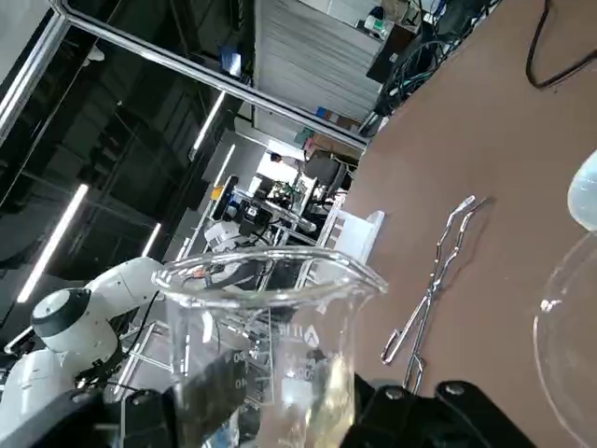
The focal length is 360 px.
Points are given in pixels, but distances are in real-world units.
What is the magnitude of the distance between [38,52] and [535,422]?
1567mm

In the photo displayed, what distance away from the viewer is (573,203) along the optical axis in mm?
234

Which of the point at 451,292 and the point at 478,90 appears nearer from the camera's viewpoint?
the point at 451,292

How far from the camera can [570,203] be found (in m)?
0.235

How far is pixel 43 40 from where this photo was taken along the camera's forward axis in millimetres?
1196

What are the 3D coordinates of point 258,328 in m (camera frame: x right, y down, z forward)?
(-0.013, 0.031, 0.110)

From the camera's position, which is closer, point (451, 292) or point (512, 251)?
point (512, 251)

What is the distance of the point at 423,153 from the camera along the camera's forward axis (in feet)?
2.158

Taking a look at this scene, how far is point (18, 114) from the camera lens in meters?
1.202

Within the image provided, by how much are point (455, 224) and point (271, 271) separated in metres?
0.324

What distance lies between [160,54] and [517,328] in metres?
1.314

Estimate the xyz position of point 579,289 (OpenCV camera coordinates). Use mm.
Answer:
(183, 42, 234)

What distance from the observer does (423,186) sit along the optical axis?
588mm

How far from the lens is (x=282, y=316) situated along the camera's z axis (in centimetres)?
11.0

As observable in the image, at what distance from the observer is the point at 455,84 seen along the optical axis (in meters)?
0.644

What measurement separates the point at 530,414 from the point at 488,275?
129 millimetres

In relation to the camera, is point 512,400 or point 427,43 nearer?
point 512,400
